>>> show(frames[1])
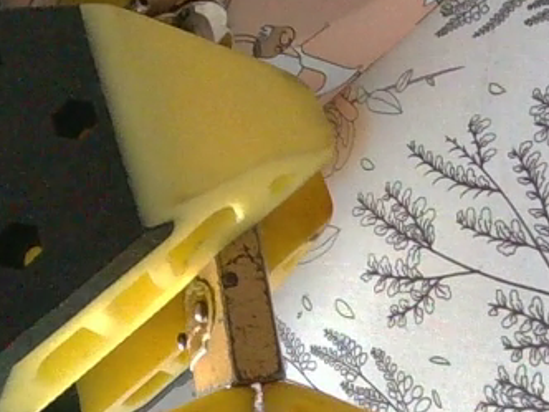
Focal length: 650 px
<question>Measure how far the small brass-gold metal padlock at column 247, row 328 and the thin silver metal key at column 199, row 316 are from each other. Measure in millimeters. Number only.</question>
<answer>11</answer>
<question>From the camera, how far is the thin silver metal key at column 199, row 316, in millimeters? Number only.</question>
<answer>101</answer>
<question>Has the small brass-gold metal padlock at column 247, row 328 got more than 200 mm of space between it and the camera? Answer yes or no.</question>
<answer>No.</answer>
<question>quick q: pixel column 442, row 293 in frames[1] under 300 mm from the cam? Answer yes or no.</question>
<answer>Yes.</answer>
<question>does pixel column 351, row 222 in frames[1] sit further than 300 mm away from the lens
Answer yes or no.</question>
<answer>No.</answer>
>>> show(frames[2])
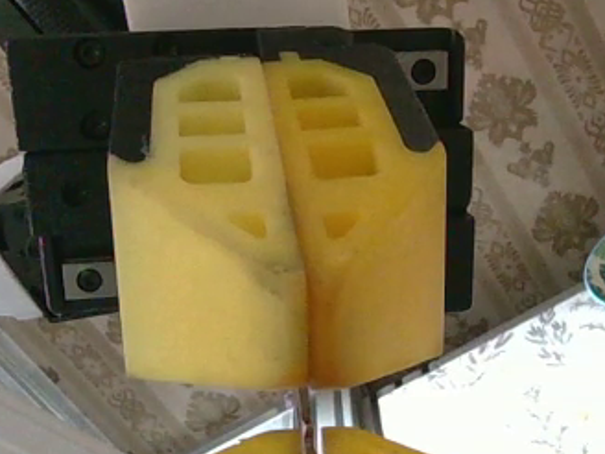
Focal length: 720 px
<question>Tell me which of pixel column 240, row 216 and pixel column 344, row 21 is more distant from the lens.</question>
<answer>pixel column 344, row 21</answer>
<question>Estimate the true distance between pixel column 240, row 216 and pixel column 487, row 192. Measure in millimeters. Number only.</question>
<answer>627</answer>
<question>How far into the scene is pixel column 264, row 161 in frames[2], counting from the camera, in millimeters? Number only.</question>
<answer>103</answer>
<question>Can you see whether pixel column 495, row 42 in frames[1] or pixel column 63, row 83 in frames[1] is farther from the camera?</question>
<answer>pixel column 495, row 42 in frames[1]</answer>
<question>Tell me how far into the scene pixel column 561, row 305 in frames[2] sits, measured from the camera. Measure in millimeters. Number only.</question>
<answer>644</answer>
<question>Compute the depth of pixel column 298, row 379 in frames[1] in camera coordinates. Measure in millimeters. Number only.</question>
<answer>173</answer>
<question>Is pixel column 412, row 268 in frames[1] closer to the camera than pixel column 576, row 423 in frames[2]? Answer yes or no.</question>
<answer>Yes.</answer>
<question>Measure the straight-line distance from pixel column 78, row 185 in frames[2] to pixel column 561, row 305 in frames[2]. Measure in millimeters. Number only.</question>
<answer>568</answer>
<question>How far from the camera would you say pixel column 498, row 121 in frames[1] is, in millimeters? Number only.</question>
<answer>140</answer>
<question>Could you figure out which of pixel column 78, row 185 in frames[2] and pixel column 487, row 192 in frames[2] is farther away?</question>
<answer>pixel column 487, row 192 in frames[2]</answer>
